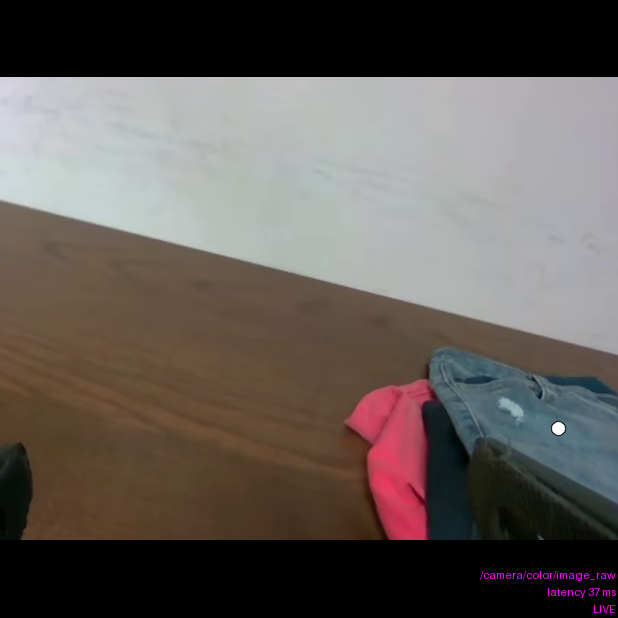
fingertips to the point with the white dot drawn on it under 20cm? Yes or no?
No.
